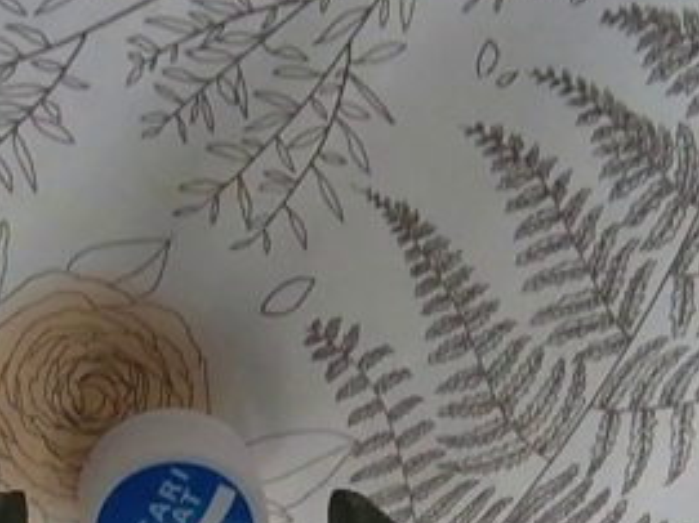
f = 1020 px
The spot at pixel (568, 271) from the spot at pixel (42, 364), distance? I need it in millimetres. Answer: approximately 85 millimetres
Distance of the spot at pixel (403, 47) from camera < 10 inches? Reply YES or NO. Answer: YES
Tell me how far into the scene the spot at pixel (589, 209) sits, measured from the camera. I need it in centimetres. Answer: approximately 17.0 centimetres
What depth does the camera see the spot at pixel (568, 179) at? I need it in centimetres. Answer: approximately 16.8 centimetres
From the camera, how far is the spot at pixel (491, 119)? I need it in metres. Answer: approximately 0.163 metres
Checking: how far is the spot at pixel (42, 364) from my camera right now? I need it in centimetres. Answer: approximately 15.4 centimetres
